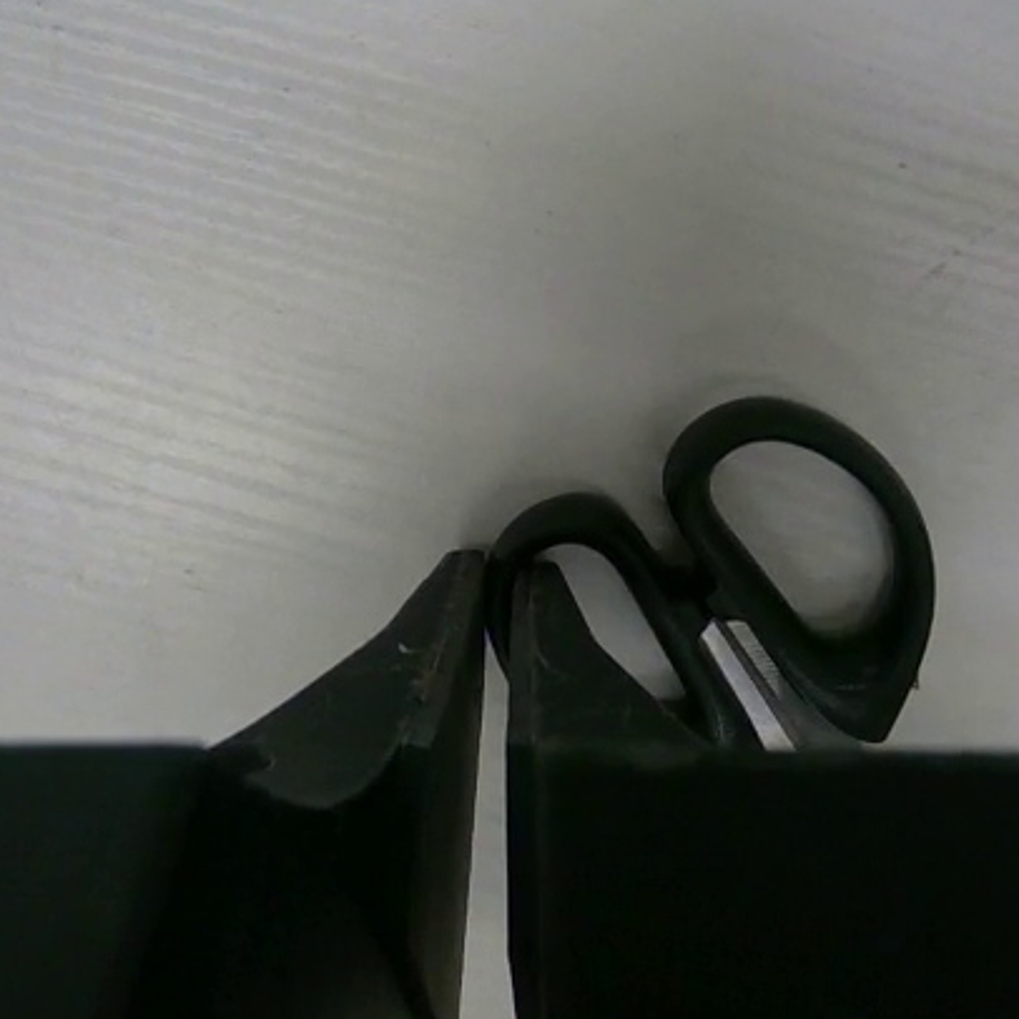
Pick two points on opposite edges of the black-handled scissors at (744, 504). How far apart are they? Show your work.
Actual size ≈ 4.5 cm
Endpoints: (680, 678), (783, 400)
Apparent size = √((783 − 680)² + (678 − 400)²) = 296 px
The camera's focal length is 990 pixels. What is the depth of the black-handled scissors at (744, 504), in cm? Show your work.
Depth = focal length × actual size / apparent size = 990 × 4.5 / 296 = 15.1 cm
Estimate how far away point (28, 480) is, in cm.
14.5
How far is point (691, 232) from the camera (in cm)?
12.8
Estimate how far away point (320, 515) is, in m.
0.146
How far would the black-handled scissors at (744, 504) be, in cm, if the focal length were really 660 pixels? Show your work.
Depth = focal length × actual size / apparent size = 660 × 4.5 / 296 = 10.0 cm
